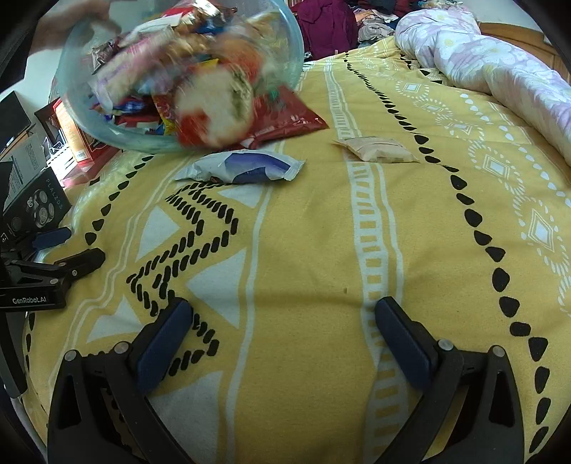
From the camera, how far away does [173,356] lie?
0.245 feet

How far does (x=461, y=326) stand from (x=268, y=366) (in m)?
0.089

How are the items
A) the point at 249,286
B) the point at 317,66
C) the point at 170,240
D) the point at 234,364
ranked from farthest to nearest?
the point at 317,66 > the point at 170,240 > the point at 249,286 > the point at 234,364

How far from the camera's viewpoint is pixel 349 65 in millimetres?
651

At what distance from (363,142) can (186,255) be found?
0.579 feet

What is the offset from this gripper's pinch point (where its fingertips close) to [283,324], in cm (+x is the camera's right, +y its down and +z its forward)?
(-0.2, 0.1, -4.1)

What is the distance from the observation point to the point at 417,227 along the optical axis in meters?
0.115

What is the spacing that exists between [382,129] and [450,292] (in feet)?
0.661

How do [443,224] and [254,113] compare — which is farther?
[254,113]

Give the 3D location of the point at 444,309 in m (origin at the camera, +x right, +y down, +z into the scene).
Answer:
(0.076, 0.034, 0.079)

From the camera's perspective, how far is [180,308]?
0.289 ft

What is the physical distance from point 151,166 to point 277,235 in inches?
7.61

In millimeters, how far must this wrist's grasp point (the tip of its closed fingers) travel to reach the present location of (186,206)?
92

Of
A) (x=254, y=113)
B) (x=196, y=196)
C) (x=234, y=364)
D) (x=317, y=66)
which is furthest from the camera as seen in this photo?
(x=317, y=66)

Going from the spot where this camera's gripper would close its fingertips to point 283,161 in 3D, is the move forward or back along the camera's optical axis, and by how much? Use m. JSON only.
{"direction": "forward", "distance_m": 0.022}

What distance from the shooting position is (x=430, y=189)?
135mm

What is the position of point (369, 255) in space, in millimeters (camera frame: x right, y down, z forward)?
(44, 10, 106)

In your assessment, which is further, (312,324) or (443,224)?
(443,224)

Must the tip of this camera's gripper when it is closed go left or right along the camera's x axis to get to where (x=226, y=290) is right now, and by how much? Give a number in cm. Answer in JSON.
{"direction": "left", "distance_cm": 2.9}

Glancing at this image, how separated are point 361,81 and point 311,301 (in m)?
0.511

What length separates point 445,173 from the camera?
0.146 metres

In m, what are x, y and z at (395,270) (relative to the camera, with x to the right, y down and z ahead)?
(0.056, 0.017, 0.099)

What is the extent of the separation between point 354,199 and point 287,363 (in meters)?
0.104

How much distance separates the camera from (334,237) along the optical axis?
0.117 meters

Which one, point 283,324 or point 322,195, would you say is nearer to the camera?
point 283,324

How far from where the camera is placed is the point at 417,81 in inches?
15.18

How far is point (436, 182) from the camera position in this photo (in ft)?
0.459
